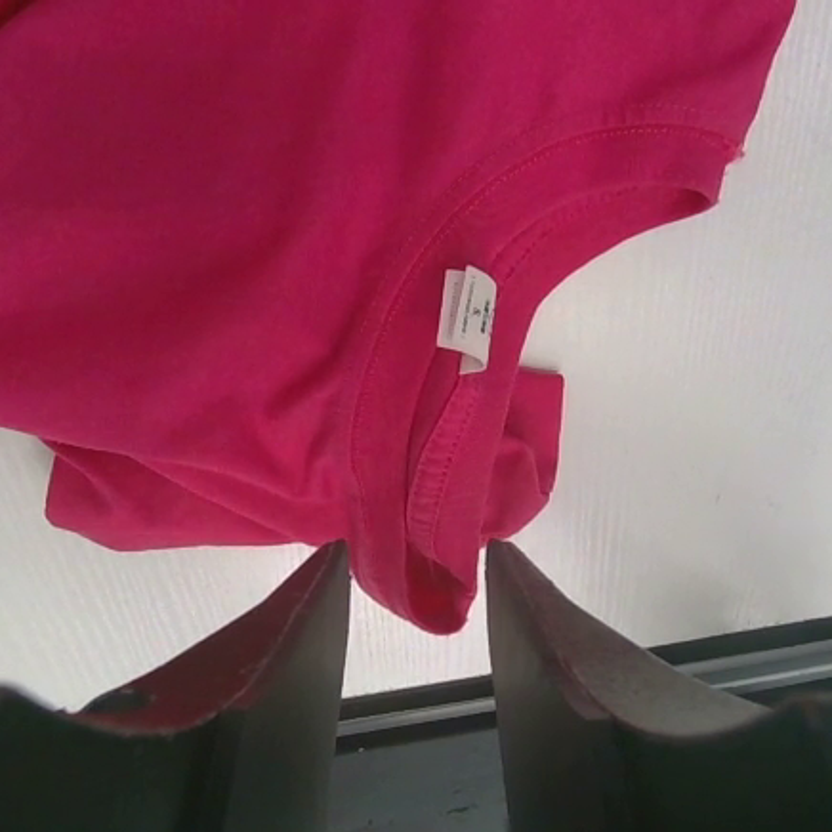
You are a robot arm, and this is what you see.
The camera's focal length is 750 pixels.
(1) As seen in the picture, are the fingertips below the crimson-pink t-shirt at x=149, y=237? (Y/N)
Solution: Y.
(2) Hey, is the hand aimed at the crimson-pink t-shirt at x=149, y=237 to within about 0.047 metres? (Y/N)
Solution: N
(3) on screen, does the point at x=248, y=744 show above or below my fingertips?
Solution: The point at x=248, y=744 appears below the fingertips in the shot.
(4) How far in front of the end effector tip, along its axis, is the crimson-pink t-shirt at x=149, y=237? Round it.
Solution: 4 inches in the pointing direction.
